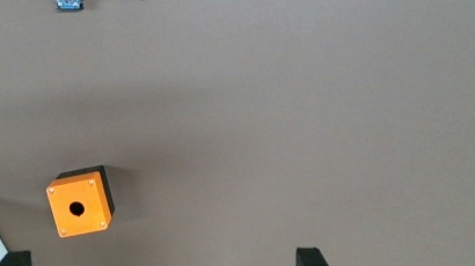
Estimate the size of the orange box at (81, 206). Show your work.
Physical span: about 9.2 cm
Edge pixels: (73, 171), (88, 233)
Span in the image = sqrt((88 - 73)^2 + (233 - 171)^2) = 64 px
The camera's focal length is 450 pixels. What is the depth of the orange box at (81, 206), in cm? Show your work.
Depth = focal length * physical span / span in the image = 450 * 9.2 / 64 = 64.7 cm
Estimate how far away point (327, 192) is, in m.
0.696
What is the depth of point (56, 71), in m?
0.668
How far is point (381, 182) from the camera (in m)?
0.692
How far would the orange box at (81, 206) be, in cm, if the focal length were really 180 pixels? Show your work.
Depth = focal length * physical span / span in the image = 180 * 9.2 / 64 = 25.9 cm
